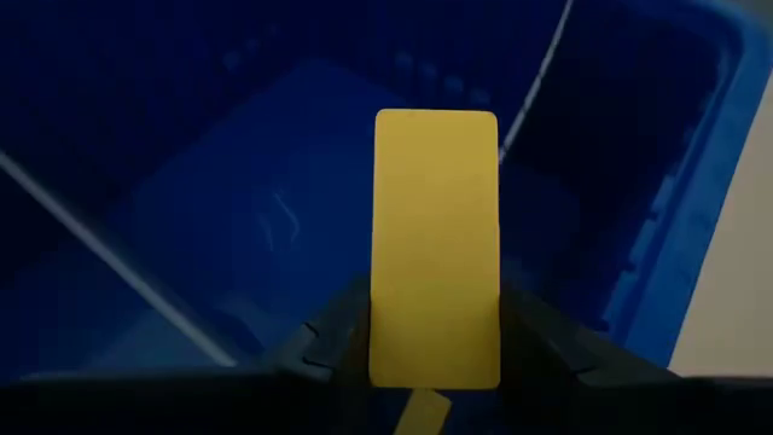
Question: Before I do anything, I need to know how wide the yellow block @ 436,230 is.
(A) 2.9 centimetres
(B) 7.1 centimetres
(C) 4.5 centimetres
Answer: A

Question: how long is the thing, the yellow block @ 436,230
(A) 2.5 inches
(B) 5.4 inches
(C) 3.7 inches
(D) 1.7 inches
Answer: A

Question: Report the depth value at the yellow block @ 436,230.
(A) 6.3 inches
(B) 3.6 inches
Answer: B

